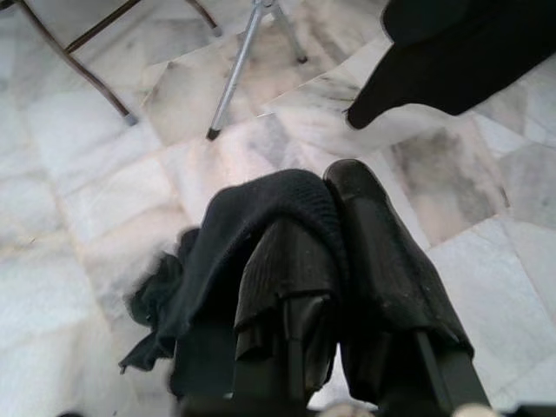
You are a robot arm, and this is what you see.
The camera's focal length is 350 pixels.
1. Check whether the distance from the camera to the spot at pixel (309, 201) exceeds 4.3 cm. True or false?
True
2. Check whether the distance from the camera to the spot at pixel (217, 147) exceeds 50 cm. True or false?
True
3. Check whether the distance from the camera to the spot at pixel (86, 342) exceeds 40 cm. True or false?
True
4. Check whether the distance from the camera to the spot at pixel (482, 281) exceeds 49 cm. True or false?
True
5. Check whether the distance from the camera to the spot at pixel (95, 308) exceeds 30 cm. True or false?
True
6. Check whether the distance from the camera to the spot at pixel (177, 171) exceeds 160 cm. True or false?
False
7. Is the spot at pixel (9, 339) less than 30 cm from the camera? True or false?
False
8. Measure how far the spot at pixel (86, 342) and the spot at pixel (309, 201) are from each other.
76.6 cm
